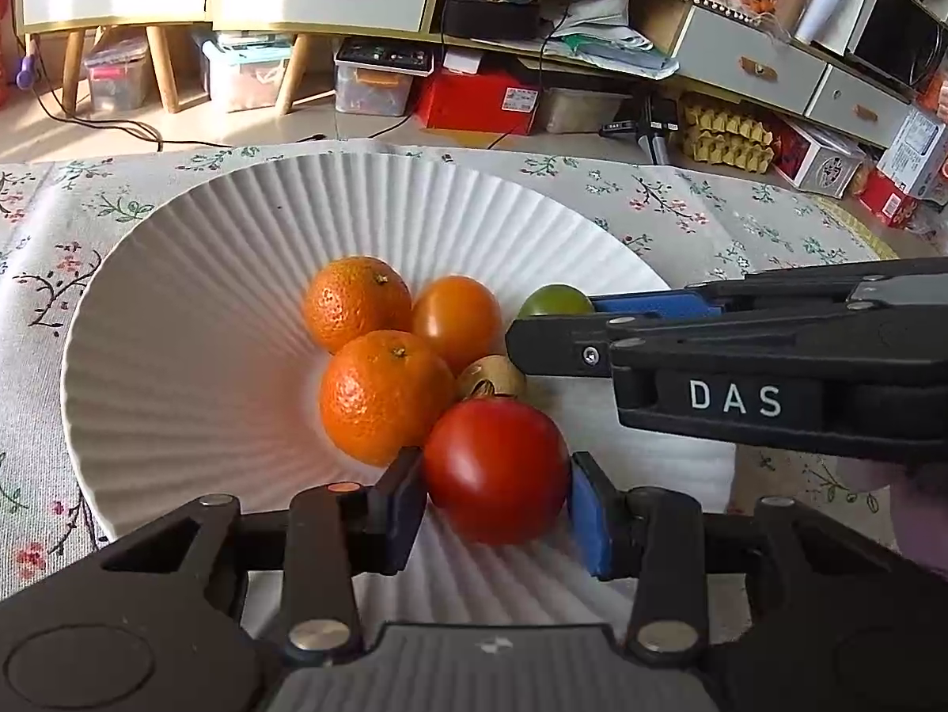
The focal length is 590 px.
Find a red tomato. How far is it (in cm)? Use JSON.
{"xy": [497, 459], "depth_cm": 13.4}
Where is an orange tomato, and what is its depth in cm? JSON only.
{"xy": [457, 320], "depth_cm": 19.4}
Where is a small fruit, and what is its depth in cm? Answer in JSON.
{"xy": [387, 388], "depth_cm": 15.8}
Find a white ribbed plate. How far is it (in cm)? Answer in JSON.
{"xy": [194, 367], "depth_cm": 16.3}
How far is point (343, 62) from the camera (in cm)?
95.6
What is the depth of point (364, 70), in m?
1.00
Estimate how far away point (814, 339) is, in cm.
9.5
